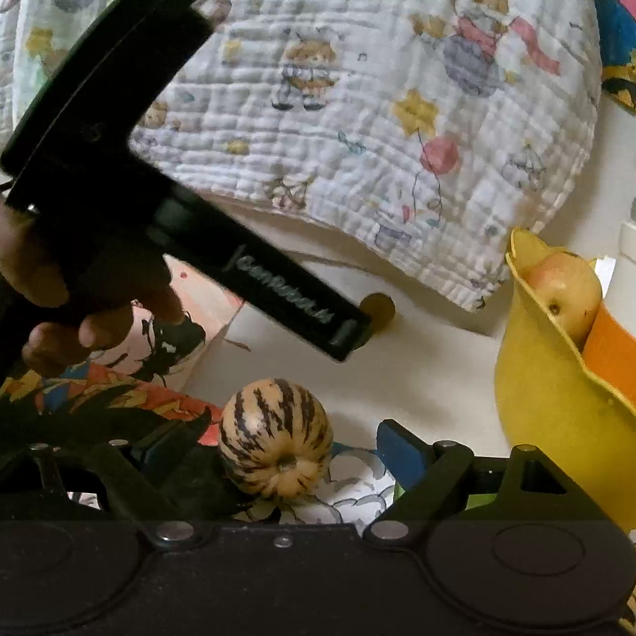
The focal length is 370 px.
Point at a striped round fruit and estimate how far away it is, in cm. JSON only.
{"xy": [274, 431], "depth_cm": 13.3}
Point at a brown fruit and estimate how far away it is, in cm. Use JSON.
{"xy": [565, 283], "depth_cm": 15.9}
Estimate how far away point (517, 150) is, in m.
0.170
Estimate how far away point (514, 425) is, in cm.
16.9
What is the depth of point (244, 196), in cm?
25.3
